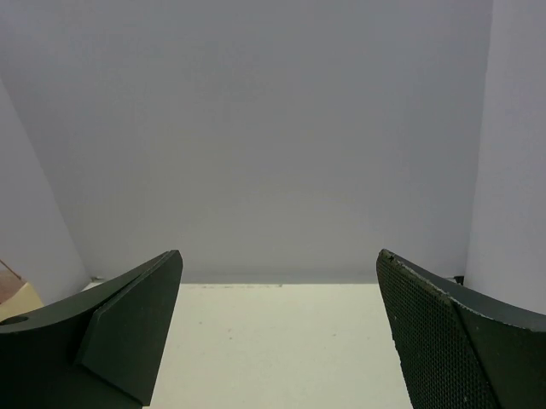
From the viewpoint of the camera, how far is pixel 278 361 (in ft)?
2.390

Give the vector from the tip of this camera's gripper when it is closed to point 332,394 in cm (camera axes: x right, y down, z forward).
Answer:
(10.3, 33.8, 49.3)

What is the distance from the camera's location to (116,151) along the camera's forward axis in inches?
36.69

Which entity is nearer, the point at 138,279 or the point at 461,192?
the point at 138,279

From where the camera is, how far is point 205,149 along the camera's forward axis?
0.883 m

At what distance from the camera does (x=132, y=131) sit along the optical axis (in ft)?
2.947

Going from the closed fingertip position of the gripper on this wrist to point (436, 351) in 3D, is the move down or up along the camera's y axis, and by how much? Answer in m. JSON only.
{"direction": "down", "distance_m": 0.021}

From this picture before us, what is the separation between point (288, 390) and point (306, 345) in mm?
118

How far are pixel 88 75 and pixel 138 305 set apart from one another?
0.949m

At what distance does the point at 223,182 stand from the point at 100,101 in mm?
387

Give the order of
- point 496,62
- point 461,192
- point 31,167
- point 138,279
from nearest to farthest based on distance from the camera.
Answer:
point 138,279 < point 496,62 < point 461,192 < point 31,167

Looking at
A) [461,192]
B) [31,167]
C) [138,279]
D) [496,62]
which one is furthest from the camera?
[31,167]

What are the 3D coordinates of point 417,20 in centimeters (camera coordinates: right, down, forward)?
(28.2, -38.7, 67.9)

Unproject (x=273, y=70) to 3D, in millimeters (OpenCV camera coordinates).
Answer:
(-15, -321, 769)

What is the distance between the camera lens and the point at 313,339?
2.527 feet

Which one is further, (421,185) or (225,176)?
(225,176)

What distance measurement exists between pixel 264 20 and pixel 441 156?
508 millimetres

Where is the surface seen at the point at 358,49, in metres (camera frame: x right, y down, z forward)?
(0.170, -0.346, 0.721)

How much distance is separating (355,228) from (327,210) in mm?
91

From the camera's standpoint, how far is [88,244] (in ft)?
3.606

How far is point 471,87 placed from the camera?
28.10 inches

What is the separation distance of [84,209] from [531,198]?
114.3 centimetres

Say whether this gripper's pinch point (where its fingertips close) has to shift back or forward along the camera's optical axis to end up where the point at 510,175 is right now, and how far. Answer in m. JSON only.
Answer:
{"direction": "forward", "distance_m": 0.485}

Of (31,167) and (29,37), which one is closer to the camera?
(29,37)

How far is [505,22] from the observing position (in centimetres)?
62.0

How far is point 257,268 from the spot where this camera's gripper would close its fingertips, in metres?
0.882

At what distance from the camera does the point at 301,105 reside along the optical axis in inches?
31.16
